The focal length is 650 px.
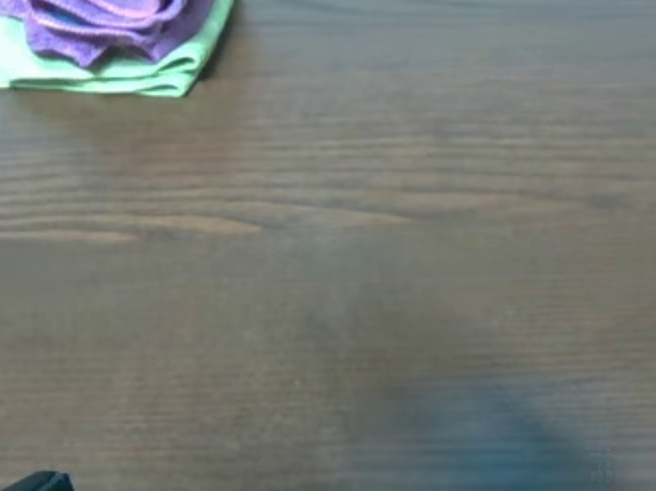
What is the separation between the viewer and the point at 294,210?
0.328 meters

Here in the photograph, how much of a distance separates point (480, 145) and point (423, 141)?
0.032 metres

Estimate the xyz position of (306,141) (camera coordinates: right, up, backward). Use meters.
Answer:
(-0.012, 0.058, -0.368)

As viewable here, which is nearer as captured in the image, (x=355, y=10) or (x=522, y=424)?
(x=522, y=424)

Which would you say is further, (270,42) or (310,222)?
(270,42)

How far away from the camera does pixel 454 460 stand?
228 millimetres

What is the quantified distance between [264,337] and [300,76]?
20.6cm

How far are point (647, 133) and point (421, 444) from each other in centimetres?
23.0

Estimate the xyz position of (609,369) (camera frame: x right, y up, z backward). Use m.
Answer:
(0.113, -0.049, -0.248)

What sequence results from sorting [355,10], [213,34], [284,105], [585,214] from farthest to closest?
1. [355,10]
2. [213,34]
3. [284,105]
4. [585,214]

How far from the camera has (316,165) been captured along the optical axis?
13.91 inches

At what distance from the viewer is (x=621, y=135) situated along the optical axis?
35.1cm

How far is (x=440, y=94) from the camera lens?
0.392 metres

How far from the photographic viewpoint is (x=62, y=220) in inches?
13.28

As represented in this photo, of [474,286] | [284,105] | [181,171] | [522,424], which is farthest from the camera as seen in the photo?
[284,105]

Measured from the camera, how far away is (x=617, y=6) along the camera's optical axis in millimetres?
455

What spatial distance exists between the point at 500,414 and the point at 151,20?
0.288 metres

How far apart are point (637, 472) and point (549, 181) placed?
159 mm

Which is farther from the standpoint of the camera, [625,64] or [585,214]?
[625,64]

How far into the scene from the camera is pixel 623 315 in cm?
26.6

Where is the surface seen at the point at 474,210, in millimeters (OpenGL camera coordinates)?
(73, 17, -318)

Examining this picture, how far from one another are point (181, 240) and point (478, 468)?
178mm

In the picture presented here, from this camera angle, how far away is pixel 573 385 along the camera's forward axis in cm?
24.5
